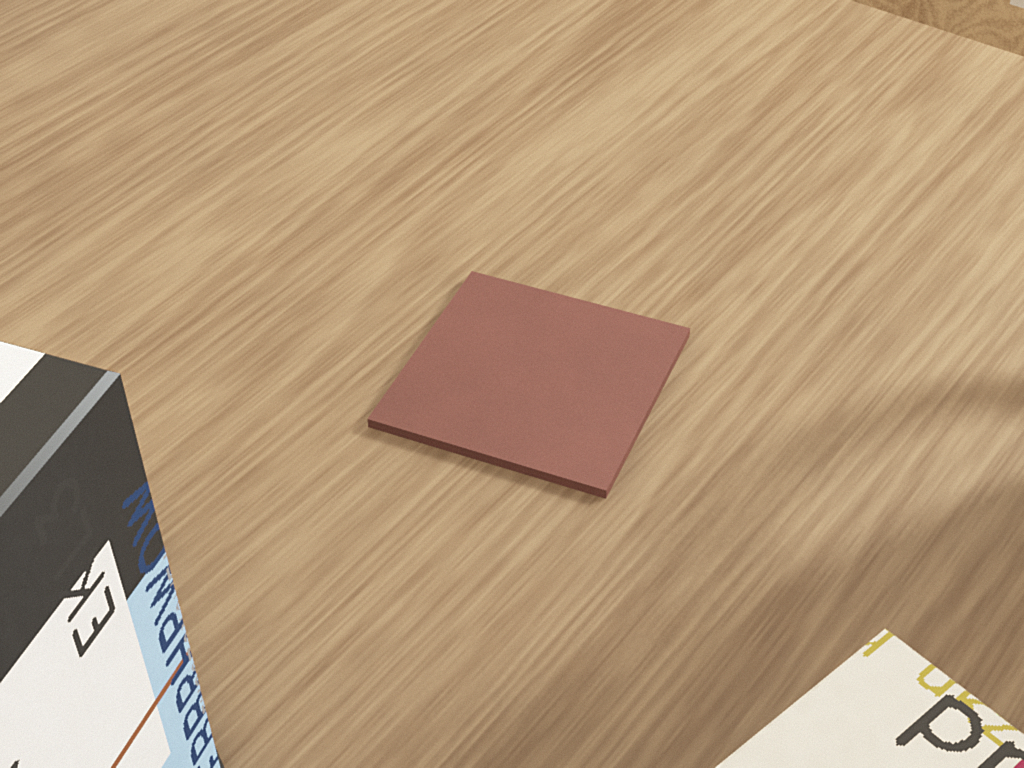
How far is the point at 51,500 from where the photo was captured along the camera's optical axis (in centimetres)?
14.3

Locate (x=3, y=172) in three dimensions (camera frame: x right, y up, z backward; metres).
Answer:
(-0.138, 0.057, -0.410)

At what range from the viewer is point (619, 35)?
459 millimetres

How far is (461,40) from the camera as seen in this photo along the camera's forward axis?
45.8 centimetres

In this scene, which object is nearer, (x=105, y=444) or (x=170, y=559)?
(x=105, y=444)

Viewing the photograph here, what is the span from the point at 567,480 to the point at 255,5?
22.7 cm

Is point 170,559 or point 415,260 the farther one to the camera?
point 415,260

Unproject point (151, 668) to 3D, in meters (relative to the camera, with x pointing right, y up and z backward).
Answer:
(-0.041, -0.032, -0.171)

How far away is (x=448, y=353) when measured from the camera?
350 mm

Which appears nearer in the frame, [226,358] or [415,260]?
[226,358]

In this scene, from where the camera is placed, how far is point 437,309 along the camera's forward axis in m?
0.366

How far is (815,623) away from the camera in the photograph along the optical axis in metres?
0.295

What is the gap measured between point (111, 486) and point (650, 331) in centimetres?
21.6

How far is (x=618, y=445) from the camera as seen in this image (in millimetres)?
328

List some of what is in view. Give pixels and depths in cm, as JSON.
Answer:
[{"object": "tile", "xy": [533, 382], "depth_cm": 34.3}]

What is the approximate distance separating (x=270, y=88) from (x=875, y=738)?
0.274 meters

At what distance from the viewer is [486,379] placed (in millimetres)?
344

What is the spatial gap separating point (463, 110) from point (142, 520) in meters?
0.285
